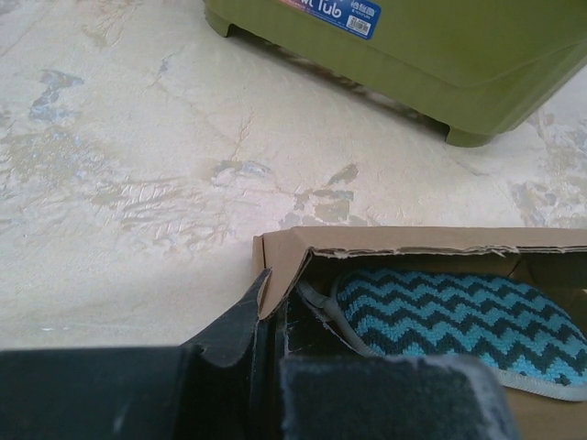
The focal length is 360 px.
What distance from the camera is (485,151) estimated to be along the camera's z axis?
34.3 cm

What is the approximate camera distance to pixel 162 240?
23.5 cm

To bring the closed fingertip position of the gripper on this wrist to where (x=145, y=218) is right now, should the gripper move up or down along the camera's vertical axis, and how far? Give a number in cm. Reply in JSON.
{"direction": "up", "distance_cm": 2.7}

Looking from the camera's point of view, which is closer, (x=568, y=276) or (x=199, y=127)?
(x=568, y=276)

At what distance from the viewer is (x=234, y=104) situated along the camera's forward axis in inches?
12.14

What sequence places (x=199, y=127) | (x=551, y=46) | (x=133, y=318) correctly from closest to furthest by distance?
(x=133, y=318) → (x=551, y=46) → (x=199, y=127)

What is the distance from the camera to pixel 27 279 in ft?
0.679

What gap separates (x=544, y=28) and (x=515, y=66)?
0.029m

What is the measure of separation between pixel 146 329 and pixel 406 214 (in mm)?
204

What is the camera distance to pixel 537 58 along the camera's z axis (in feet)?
0.791

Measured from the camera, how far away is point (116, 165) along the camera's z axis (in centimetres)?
25.6

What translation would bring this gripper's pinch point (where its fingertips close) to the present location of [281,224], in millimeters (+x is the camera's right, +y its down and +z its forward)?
(-5, -24, 110)

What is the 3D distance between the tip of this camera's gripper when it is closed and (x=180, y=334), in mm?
95

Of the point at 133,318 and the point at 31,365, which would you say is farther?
the point at 133,318

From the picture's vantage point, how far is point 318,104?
330 millimetres

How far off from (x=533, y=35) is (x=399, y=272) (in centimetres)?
17.9

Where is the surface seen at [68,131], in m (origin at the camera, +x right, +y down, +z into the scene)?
(-0.171, -0.068, 0.262)

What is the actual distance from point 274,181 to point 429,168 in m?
0.141

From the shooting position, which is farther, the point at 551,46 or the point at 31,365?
the point at 551,46

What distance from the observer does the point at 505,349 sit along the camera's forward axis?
7.12 inches

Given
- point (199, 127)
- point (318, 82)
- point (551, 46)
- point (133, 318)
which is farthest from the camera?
point (318, 82)

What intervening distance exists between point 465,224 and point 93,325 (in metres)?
0.276

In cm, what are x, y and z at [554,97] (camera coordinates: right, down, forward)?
(29.9, -14.7, 41.5)

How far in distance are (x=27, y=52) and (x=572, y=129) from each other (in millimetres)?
536

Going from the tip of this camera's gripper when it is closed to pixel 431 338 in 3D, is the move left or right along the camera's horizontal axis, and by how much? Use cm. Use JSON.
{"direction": "right", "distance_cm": 7.4}

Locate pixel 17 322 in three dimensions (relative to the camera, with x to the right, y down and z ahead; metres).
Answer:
(-0.156, 0.055, 0.195)

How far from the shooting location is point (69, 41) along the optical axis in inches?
12.12
